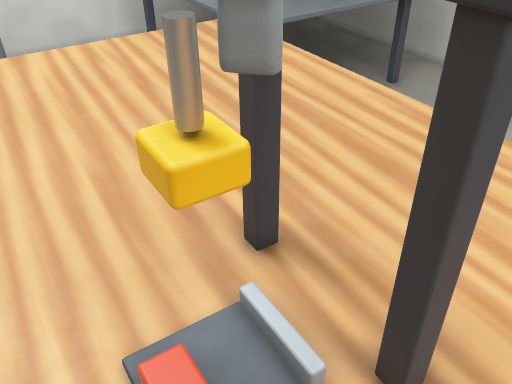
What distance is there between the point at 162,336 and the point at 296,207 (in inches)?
9.35

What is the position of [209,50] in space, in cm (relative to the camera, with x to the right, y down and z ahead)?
(-10.6, -32.4, 108.0)

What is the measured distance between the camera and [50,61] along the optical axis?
1.033 metres

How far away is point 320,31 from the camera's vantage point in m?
4.078

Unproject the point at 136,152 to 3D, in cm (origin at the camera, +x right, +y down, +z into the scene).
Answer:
(-17.9, -5.9, 70.7)

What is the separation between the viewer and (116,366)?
0.409 m

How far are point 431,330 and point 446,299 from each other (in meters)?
0.029

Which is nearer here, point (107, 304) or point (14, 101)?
point (107, 304)

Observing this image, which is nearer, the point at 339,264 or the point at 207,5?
the point at 339,264

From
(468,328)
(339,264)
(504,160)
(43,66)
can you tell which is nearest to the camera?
(468,328)

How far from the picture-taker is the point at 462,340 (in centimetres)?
42.6

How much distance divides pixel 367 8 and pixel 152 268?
3.832 metres

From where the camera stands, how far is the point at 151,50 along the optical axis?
108.5 centimetres

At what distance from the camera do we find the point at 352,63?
3437mm

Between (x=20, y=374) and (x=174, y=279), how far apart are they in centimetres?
16.0

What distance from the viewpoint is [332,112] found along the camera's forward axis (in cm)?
81.0

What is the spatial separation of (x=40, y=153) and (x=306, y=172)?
0.398 meters

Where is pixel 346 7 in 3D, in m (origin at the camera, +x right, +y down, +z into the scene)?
(0.484, -0.987, 2.525)

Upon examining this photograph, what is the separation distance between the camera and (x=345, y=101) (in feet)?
2.776

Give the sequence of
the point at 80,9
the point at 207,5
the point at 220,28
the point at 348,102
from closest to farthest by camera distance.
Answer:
the point at 220,28
the point at 348,102
the point at 207,5
the point at 80,9

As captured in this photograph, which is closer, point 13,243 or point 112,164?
point 13,243

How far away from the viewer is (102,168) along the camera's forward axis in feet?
2.203

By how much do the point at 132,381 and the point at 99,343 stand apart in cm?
6.1
